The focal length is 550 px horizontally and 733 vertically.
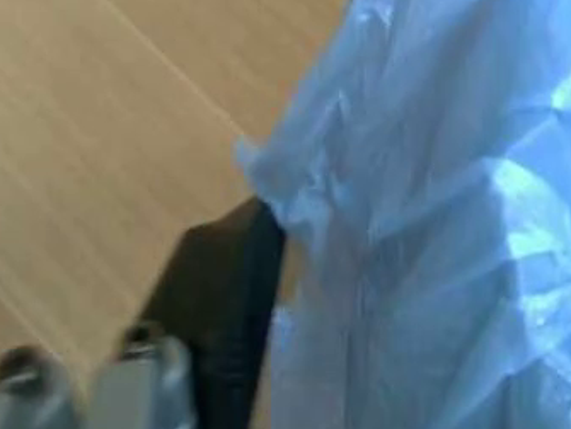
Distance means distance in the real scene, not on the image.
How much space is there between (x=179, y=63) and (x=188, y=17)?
0.086 feet

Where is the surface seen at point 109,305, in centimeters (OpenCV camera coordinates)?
(-9.6, 3.8, 32.6)

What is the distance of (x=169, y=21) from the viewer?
375mm

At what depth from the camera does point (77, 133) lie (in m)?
0.358

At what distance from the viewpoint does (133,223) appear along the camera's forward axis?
33.9 centimetres

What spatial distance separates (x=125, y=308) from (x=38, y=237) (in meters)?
0.062

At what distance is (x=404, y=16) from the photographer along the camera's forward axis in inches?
4.68

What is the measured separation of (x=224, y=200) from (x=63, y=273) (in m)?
0.094

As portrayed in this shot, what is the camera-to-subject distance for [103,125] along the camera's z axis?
0.358 meters

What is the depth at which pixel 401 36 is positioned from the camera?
0.389 ft

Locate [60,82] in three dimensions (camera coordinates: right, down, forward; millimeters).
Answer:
(-138, -62, 368)

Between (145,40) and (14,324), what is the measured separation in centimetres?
14.9

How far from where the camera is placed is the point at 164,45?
370 millimetres

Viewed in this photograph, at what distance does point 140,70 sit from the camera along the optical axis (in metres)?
0.367

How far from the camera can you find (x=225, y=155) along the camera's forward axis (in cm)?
34.6

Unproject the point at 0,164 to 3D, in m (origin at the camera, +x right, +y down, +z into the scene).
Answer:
(-0.167, -0.022, 0.356)
